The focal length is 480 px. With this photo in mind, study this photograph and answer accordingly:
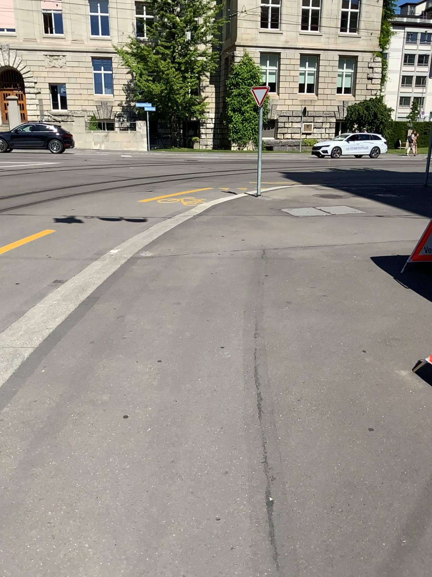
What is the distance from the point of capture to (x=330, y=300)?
4.07m

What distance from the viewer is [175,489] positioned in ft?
6.50

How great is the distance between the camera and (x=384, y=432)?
2.34 meters

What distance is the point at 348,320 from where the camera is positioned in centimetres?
368

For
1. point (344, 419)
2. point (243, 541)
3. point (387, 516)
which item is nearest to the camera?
point (243, 541)

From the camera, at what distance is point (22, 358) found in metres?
3.15

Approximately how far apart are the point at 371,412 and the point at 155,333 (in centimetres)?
160

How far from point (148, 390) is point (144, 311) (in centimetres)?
120

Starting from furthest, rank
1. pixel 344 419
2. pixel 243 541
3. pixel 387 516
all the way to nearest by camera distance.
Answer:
pixel 344 419 > pixel 387 516 > pixel 243 541

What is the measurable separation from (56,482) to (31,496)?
11 cm

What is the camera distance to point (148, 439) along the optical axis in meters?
2.30

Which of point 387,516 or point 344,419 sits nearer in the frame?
point 387,516

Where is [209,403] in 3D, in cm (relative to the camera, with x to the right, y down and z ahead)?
(-4, 63, 260)

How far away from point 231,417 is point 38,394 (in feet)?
3.65

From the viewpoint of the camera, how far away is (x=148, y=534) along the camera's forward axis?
1.76 metres

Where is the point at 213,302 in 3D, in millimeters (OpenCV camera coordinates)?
(-27, 128, 4031)

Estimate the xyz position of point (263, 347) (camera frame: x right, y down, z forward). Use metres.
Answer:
(0.31, 0.41, 3.25)

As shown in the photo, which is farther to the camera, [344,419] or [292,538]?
[344,419]

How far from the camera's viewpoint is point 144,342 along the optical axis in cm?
331

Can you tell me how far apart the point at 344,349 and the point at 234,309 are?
1.01 meters

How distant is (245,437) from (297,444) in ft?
0.81

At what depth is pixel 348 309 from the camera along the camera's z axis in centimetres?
389
